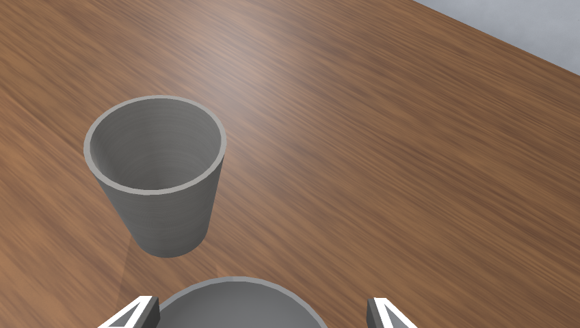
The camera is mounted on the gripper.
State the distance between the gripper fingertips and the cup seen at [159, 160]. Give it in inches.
6.3
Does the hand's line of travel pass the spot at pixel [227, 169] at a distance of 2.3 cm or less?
No
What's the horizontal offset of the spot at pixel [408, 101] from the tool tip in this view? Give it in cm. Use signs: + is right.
+13.2
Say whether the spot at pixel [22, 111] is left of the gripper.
Yes
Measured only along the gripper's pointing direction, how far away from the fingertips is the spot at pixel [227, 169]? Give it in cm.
18.7
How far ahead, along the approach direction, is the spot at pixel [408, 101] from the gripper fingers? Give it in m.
0.296
